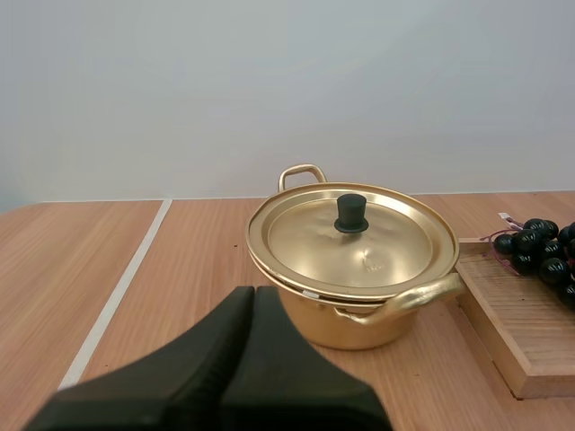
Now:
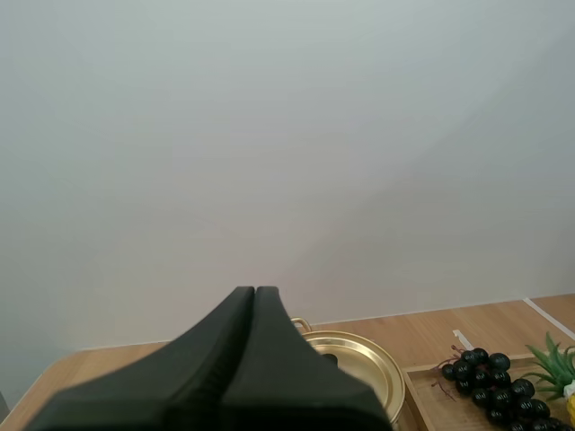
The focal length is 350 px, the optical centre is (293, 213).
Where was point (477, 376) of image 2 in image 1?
[547, 248]
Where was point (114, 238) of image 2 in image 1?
[69, 45]
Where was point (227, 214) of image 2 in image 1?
[225, 22]
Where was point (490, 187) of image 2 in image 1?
out of view
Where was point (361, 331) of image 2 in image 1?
hidden
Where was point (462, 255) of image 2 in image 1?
[525, 121]
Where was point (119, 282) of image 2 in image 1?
[82, 114]
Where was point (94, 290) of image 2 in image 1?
[49, 122]
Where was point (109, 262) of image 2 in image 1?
[65, 83]
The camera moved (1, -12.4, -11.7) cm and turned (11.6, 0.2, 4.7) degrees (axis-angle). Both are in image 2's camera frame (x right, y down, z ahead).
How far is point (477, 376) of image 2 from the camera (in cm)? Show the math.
Same point in image 1: (547, 248)
Lens distortion: small
Without the rotation = (547, 248) rotated by (-11.6, -0.2, -4.7) degrees = (559, 300)
Parallax in x = 559 - 477 = 82 px
Pixels from centre = 559 - 293 = 266 px
Depth = (focal length * move right - pixels from centre * move ahead) / parallax = (350 * 1 - 266 * (-11.7)) / 82 = (350 - (-3112.2)) / 82 = 3462.2 / 82 = 42.2 cm
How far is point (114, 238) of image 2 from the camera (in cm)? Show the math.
Same point in image 1: (69, 45)
Lens distortion: small
Without the rotation = (69, 45) rotated by (-11.6, -0.2, -4.7) degrees = (73, 142)
Parallax in y = 142 - 238 = -96 px
Pixels from centre = 142 - 213 = -71 px
Depth = (focal length * move down - pixels from centre * move ahead) / parallax = (350 * (-12.4) - (-71) * (-11.7)) / (-96) = (-4340 - 830.7) / (-96) = -5170.7 / (-96) = 53.9 cm
